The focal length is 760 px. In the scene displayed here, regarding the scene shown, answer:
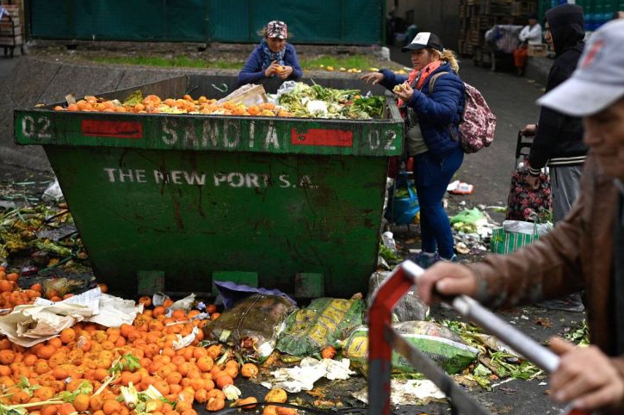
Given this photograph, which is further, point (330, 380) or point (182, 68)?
point (182, 68)

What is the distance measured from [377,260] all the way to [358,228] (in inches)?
17.3

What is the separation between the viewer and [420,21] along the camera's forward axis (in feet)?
112

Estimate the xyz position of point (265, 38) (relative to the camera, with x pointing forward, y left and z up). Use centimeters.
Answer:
(746, 46, 166)

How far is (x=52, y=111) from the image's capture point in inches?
191

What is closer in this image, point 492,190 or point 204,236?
point 204,236

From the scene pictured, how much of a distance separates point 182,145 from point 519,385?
255 centimetres

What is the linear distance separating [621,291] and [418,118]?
4.17 meters

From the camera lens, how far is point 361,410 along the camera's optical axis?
166 inches

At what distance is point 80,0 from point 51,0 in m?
0.54

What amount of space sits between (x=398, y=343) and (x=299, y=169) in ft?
9.15

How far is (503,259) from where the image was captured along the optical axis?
2216 millimetres

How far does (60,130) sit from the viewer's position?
4882mm

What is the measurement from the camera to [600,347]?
2.07 metres

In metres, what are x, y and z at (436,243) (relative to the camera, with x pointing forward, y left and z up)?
(6.56, -1.08, -0.31)

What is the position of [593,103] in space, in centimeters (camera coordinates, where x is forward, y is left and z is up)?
(169, -63, 23)

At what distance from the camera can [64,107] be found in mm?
5657

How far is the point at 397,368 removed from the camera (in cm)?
460

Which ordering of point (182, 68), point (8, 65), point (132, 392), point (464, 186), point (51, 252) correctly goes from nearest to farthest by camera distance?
point (132, 392) < point (51, 252) < point (464, 186) < point (182, 68) < point (8, 65)

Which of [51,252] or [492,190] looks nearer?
[51,252]

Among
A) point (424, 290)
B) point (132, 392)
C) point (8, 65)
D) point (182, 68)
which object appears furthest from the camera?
point (8, 65)

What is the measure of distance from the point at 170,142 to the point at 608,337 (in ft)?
11.0

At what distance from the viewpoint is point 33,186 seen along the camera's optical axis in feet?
30.6
